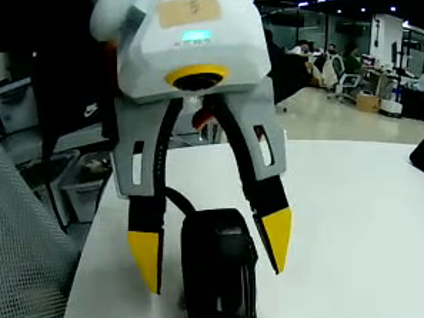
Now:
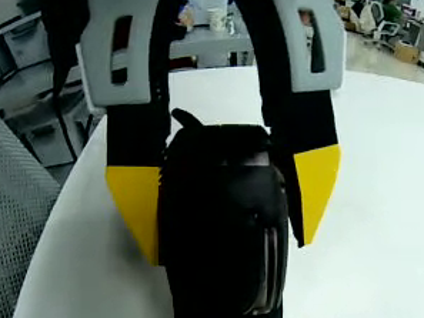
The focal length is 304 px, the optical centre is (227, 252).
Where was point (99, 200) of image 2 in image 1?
[118, 252]
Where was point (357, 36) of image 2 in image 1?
[320, 91]
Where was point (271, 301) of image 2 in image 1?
[248, 313]
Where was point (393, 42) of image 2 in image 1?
[354, 93]
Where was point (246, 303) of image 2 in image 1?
[234, 307]
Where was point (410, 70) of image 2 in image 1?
[371, 119]
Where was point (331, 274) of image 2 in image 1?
[292, 298]
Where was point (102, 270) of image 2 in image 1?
[124, 306]
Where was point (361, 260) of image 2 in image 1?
[314, 287]
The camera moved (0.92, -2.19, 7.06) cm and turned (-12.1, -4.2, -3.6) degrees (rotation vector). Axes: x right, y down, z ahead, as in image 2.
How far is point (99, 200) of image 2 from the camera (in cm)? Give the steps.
Match in image 1: (118, 252)
Lens distortion: too large to triangulate
Estimated depth ≈ 21.5 cm
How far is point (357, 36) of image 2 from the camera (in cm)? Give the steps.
Match in image 1: (320, 91)
Lens distortion: too large to triangulate
Estimated depth ≈ 346.6 cm
